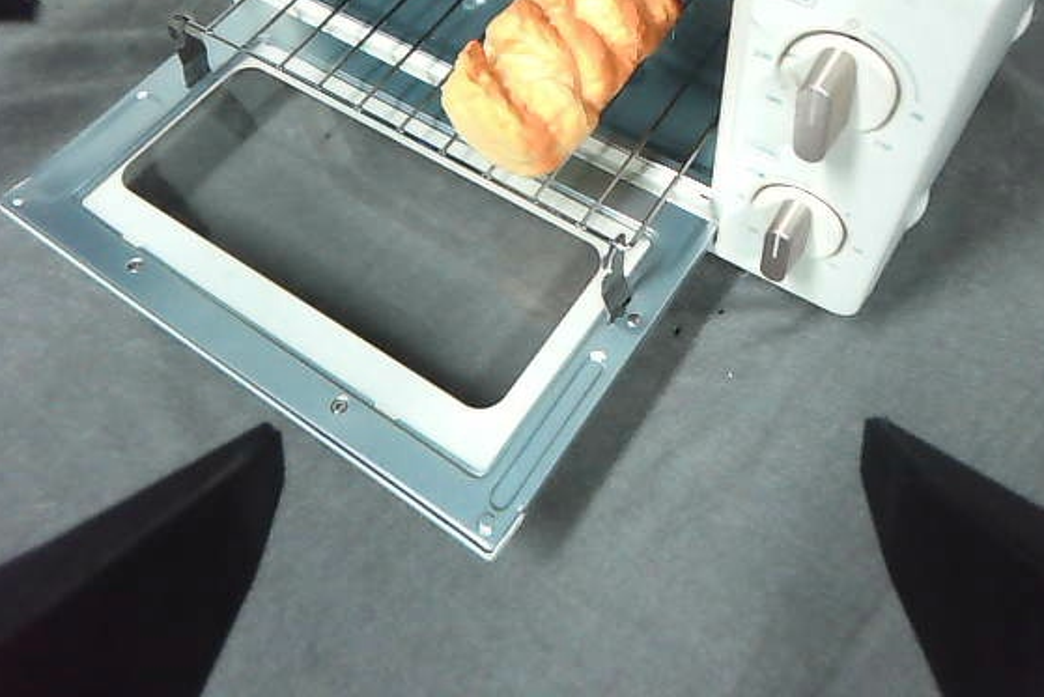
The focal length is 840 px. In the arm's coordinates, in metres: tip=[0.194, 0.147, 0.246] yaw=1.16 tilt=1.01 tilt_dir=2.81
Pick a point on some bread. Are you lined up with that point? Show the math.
Bread: at (525, 94)
Where the gripper would land if lowered vertically: below the image
Gap right in the image ≈ -0.029 m
Gap up in the image ≈ 0.180 m
Image right, in the arm's axes = (cos(yaw), sin(yaw)) = (cos(1.16), sin(1.16)) = (0.399, 0.917)
Image up, in the arm's axes = (-sin(yaw), cos(yaw)) = (-0.917, 0.399)
Move = gap right × image right + gap up × image up = -0.029 × (0.399, 0.917) + 0.180 × (-0.917, 0.399) = (-0.177, 0.045) m
Goal = tip + move = (0.194, 0.147) + (-0.177, 0.045) = (0.017, 0.192) m
Distance to move = √((-0.177)² + 0.045²) = 0.183 m
Lined up (within 0.02 m)? 0.183 ≥ 0.02, so no
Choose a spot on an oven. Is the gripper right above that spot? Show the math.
Oven: at (437, 309)
Where the gripper would land if lowered vertically: below the image
Gap right in the image ≈ -0.089 m
Gap up in the image ≈ 0.163 m
Image right, in the arm's axes = (cos(yaw), sin(yaw)) = (cos(1.16), sin(1.16)) = (0.399, 0.917)
Image up, in the arm's axes = (-sin(yaw), cos(yaw)) = (-0.917, 0.399)
Move = gap right × image right + gap up × image up = -0.089 × (0.399, 0.917) + 0.163 × (-0.917, 0.399) = (-0.185, -0.017) m
Goal = tip + move = (0.194, 0.147) + (-0.185, -0.017) = (0.009, 0.130) m
Distance to move = √((-0.185)² + (-0.017)²) = 0.186 m
Lined up (within 0.02 m)? 0.186 ≥ 0.02, so no
